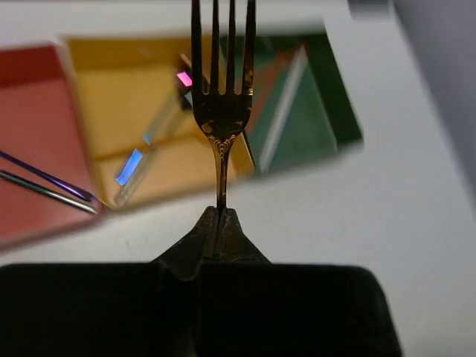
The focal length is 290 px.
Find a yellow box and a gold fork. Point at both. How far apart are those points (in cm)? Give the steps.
Yellow box: pixel (124, 74), depth ≈ 40.2 cm
Gold fork: pixel (222, 114), depth ≈ 14.1 cm
Offset across the image ≈ 18.5 cm
Depth offset = 40.2 - 14.1 = 26.1 cm
Straight-line distance = √(offset across the image² + depth offset²) = √(18.5² + 26.1²) = 32.0 cm
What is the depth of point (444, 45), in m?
0.580
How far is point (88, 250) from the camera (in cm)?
34.3
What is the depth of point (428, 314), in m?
0.468
